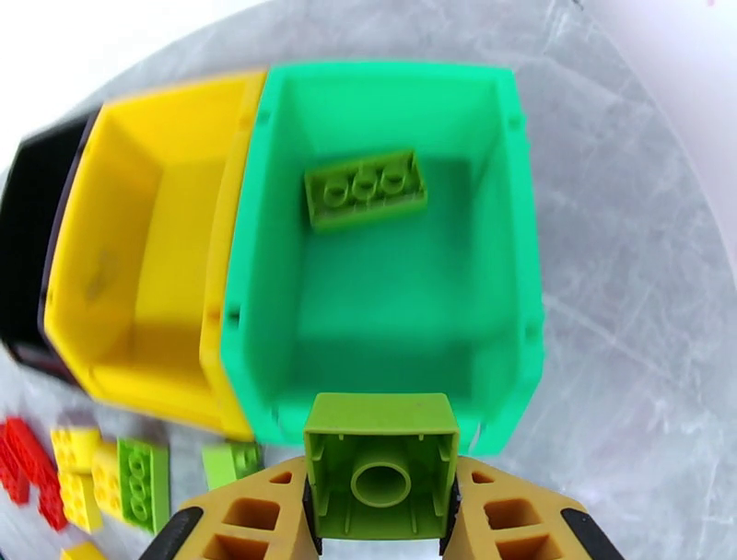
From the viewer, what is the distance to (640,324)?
20.2cm

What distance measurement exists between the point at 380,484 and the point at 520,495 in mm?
31

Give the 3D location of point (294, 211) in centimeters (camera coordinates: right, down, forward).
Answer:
(-4.3, -3.7, 19.6)

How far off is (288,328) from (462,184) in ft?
0.43

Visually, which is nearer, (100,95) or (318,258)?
(318,258)

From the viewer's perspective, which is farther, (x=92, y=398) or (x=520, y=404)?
(x=92, y=398)

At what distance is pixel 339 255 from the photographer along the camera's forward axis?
0.22 metres

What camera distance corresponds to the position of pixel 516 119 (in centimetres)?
15.0

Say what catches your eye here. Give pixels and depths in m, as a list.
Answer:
- glossy green bin (520, 275): 0.137 m
- square green brick (380, 440): 0.081 m
- yellow bin (138, 275): 0.225 m
- long studded green brick (366, 189): 0.208 m

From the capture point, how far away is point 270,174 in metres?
0.16

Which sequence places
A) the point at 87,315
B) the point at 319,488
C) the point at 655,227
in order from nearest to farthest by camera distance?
the point at 319,488
the point at 87,315
the point at 655,227

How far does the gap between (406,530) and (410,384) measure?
0.429 feet

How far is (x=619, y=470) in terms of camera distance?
0.18 meters

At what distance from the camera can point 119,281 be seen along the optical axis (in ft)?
0.67

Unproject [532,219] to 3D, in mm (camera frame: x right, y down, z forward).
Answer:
(60, -24, 141)

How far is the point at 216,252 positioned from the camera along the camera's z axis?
14.7 centimetres

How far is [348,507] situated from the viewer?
0.08 meters

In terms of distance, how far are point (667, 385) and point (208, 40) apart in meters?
0.46
